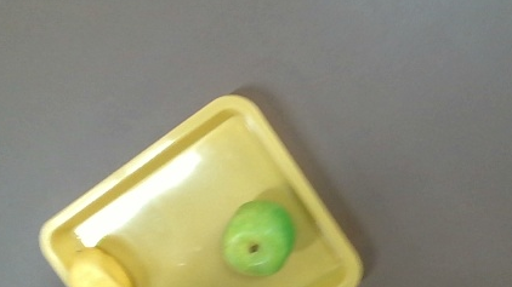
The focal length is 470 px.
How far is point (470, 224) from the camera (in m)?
0.52
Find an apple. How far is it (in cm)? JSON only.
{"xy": [257, 241], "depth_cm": 48.6}
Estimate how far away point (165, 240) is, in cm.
58.4
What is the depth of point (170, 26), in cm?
52.8
